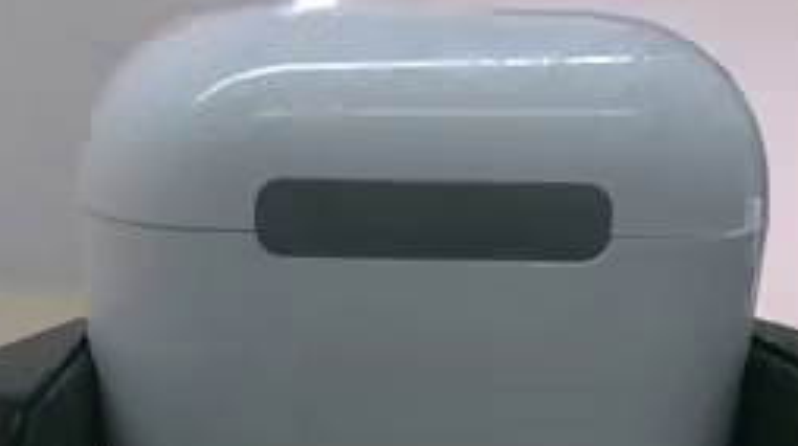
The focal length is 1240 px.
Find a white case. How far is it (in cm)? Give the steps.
Location: (428, 262)
Opposite edges: (88, 284), (754, 291)
Apparent span = sqrt((754 - 88)^2 + (291 - 284)^2) = 666 px
Actual span ≈ 4.7 cm
Distance = focal length * actual span / apparent span = 1240 * 4.7 / 666 = 8.8 cm
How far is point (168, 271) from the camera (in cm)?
8.7
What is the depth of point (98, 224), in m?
0.088
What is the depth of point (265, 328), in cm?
8.8
